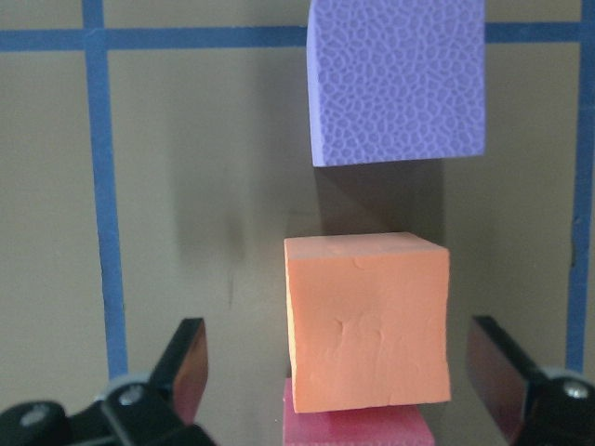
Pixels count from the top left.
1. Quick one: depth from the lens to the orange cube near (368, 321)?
Approximately 15.0 centimeters.
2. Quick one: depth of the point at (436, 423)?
Approximately 23.1 centimeters.
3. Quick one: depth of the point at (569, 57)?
Approximately 21.2 centimeters.
